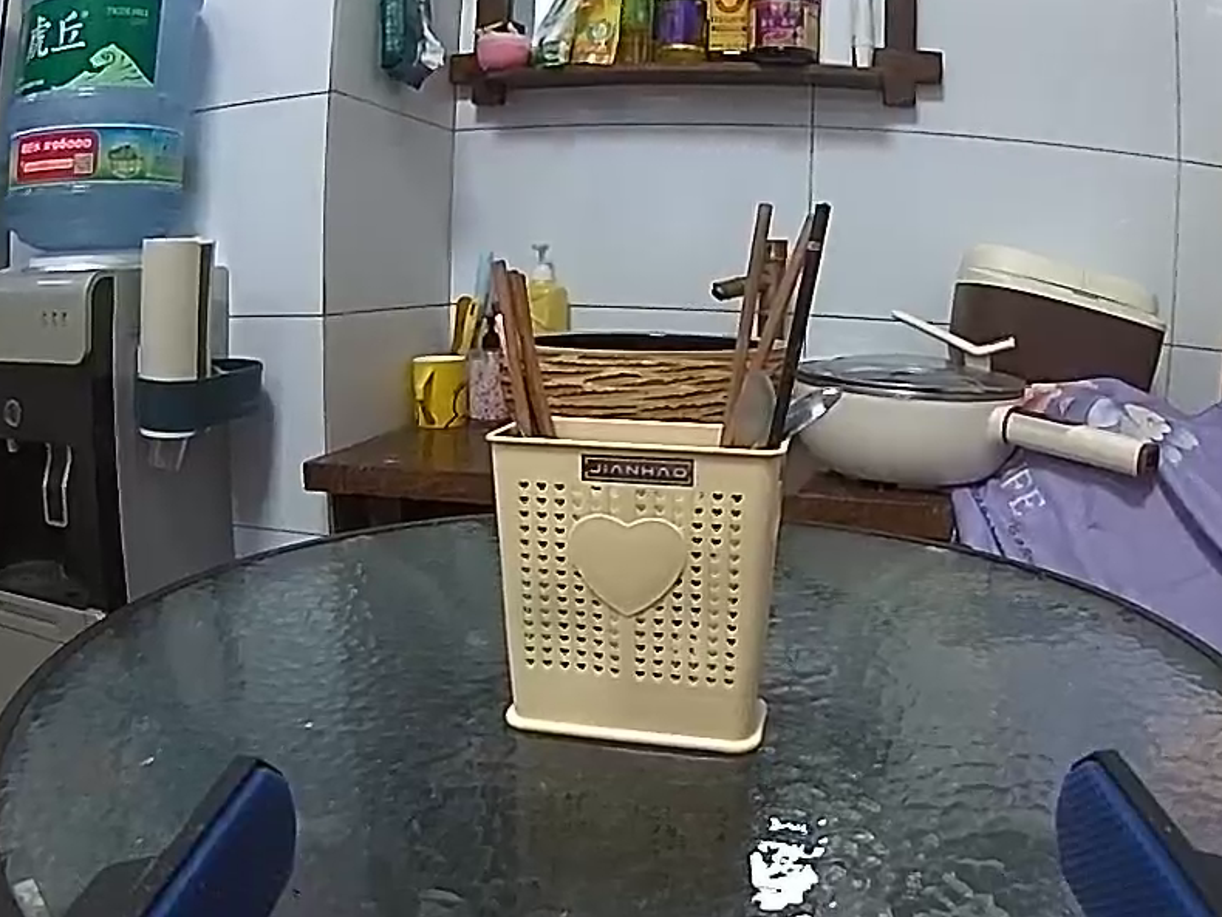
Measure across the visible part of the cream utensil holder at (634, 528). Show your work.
Actual size ≈ 13.2 cm
Opposite edges: (502, 572), (769, 593)
Size in pixels = √((769 - 502)² + (593 - 572)²) = 268 px
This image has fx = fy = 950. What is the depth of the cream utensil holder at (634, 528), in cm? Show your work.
Distance = focal length · actual size / size in pixels = 950 · 13.2 / 268 = 46.8 cm
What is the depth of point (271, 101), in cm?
113.2
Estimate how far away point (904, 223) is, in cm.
140.7
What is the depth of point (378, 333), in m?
1.33
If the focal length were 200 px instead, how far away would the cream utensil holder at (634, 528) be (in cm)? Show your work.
Distance = focal length · actual size / size in pixels = 200 · 13.2 / 268 = 9.9 cm
